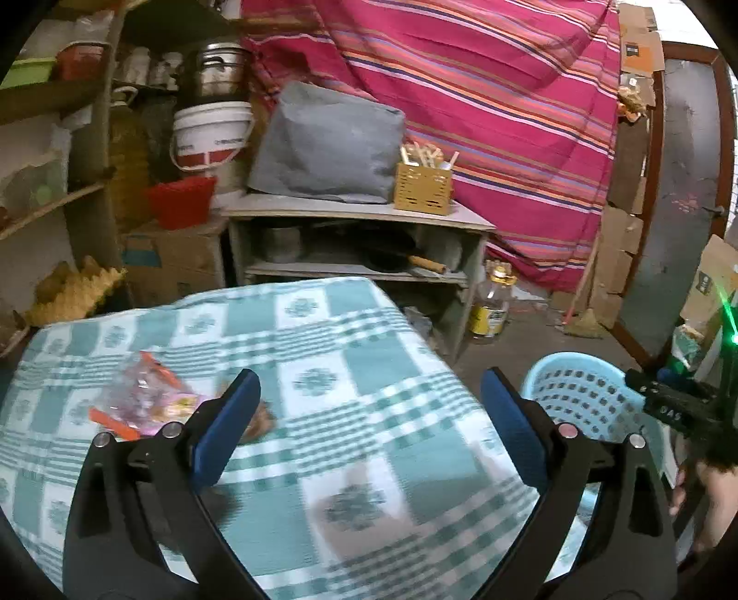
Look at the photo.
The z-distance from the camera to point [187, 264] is 0.618 metres.
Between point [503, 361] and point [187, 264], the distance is 1.164 metres.
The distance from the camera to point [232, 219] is 0.707 metres.
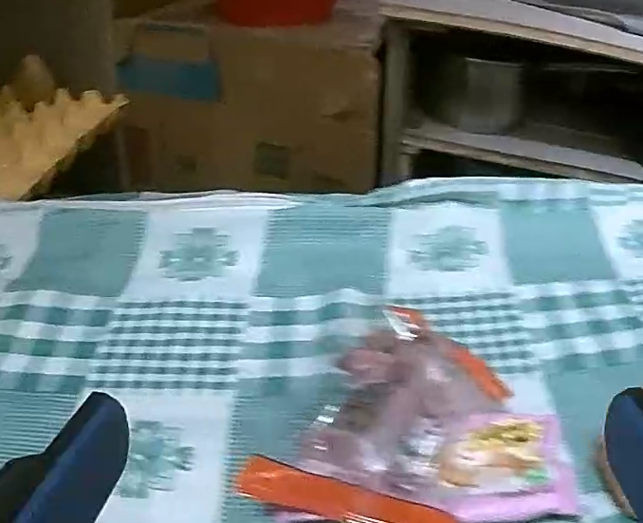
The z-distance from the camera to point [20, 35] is 0.686 metres.
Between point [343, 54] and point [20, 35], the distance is 0.453 metres.
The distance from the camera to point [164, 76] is 0.697 metres.
